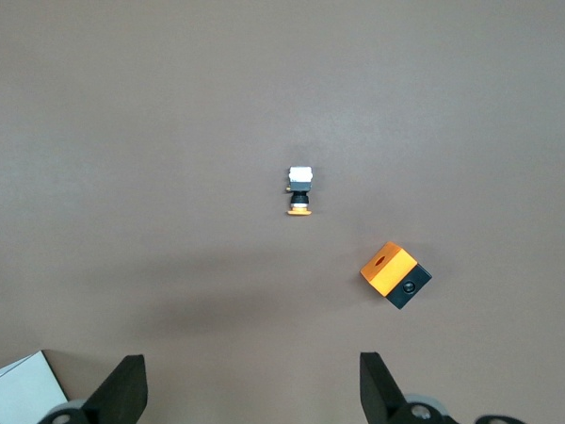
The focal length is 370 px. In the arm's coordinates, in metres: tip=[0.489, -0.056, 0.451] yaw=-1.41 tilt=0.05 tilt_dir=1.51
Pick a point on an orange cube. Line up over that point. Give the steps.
Orange cube: at (395, 275)
Spot straight below the gripper: (282, 234)
Gap right in the image ≈ 0.170 m
Gap up in the image ≈ -0.052 m
Image right, in the arm's axes = (cos(yaw), sin(yaw)) = (cos(-1.41), sin(-1.41)) = (0.160, -0.987)
Image up, in the arm's axes = (-sin(yaw), cos(yaw)) = (0.987, 0.160)
Move = gap right * image right + gap up * image up = 0.170 * (0.160, -0.987) + (-0.052) * (0.987, 0.160) = (-0.024, -0.176) m
New position = tip + move = (0.489, -0.056) + (-0.024, -0.176) = (0.465, -0.232) m
Length of the move = sqrt((-0.024)^2 + (-0.176)^2) = 0.178 m
Lined up before moving (within 0.02 m)? 0.178 >= 0.02, so no
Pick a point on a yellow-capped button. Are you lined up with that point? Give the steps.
Yellow-capped button: at (300, 191)
Spot straight below the gripper: (282, 234)
Gap right in the image ≈ 0.031 m
Gap up in the image ≈ 0.073 m
Image right, in the arm's axes = (cos(yaw), sin(yaw)) = (cos(-1.41), sin(-1.41)) = (0.160, -0.987)
Image up, in the arm's axes = (-sin(yaw), cos(yaw)) = (0.987, 0.160)
Move = gap right * image right + gap up * image up = 0.031 * (0.160, -0.987) + 0.073 * (0.987, 0.160) = (0.077, -0.019) m
New position = tip + move = (0.489, -0.056) + (0.077, -0.019) = (0.566, -0.075) m
Length of the move = sqrt(0.077^2 + (-0.019)^2) = 0.079 m
Lined up (within 0.02 m)? 0.079 >= 0.02, so no
